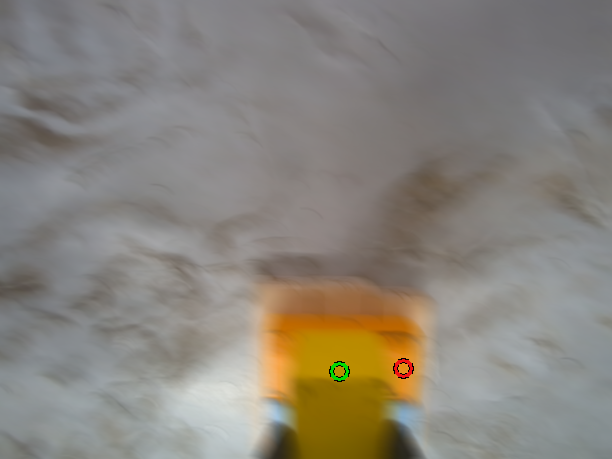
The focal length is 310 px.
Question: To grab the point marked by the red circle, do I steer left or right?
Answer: Should be right.

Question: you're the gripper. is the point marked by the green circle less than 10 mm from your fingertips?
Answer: No

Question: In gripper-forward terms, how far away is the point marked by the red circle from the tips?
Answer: Something like 30 mm.

